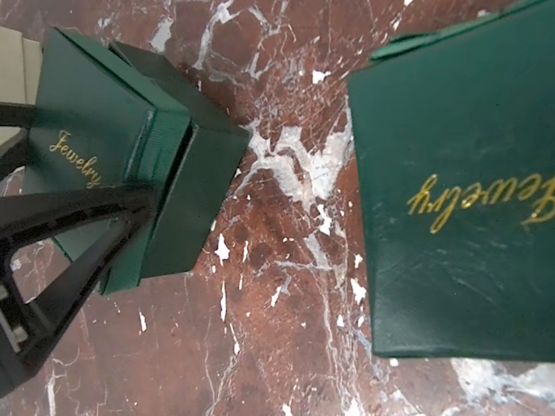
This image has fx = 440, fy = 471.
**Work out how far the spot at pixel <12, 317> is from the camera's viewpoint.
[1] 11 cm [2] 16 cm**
[2] 16 cm

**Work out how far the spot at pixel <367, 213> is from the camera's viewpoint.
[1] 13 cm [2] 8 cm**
[1] 13 cm

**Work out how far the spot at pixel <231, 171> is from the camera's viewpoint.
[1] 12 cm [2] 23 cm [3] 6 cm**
[2] 23 cm

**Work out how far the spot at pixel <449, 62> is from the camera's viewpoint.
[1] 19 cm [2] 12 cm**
[2] 12 cm

